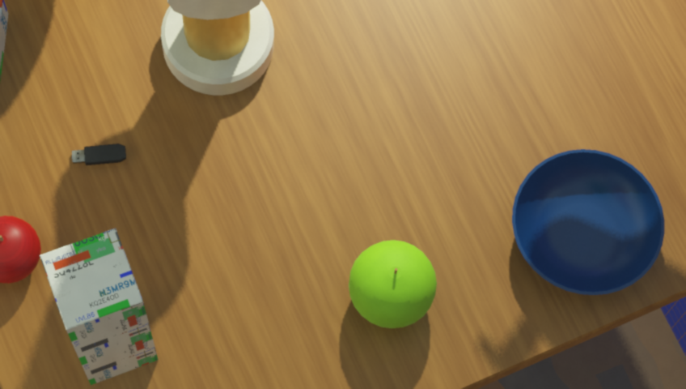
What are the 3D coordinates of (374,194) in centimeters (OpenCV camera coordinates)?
(3.1, 0.0, 161.7)

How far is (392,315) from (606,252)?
22.8 cm

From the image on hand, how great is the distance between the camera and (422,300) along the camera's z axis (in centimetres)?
152.2

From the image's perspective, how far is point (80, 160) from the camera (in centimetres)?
160.9

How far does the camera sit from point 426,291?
4.998 ft

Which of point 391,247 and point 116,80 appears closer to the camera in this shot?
point 391,247

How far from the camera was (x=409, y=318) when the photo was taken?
1.53m

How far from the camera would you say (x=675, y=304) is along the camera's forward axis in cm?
234.3

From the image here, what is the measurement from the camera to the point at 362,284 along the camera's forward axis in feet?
4.99

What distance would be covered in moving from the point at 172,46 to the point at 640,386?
3.385ft

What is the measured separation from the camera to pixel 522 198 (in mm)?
1593

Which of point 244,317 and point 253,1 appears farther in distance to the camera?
point 244,317

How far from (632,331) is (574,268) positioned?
2.723ft

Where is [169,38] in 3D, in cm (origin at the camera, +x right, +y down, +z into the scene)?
(-16.7, -15.0, 162.4)

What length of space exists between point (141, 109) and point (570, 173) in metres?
0.42

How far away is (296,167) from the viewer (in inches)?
63.90

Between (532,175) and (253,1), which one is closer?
(253,1)

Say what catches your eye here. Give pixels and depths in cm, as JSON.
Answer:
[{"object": "bowl", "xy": [588, 222], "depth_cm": 161.2}, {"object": "box", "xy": [100, 305], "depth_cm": 136.5}]
